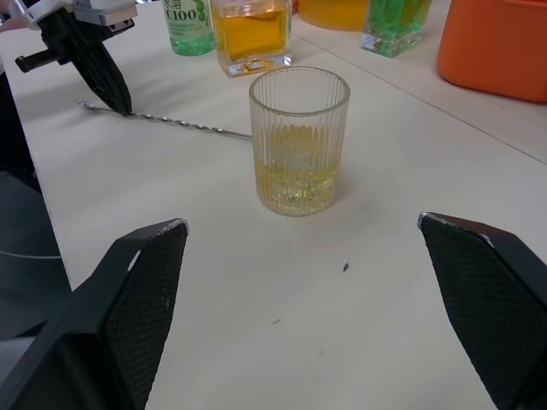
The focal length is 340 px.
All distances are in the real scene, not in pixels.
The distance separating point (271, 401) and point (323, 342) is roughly 0.04 metres.
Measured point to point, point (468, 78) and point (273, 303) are 0.36 metres apart.
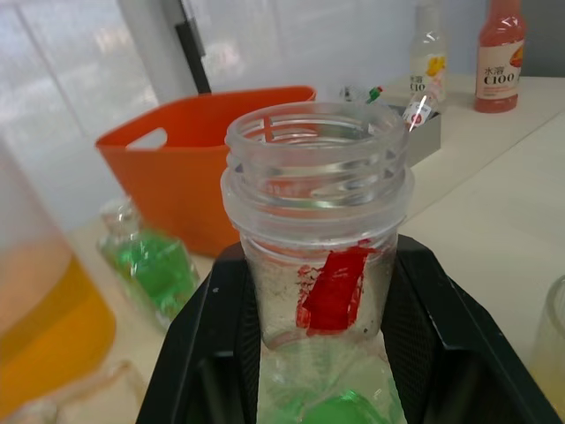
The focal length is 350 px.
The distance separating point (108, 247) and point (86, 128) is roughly 0.43 metres.
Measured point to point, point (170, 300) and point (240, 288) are 0.27 metres apart.
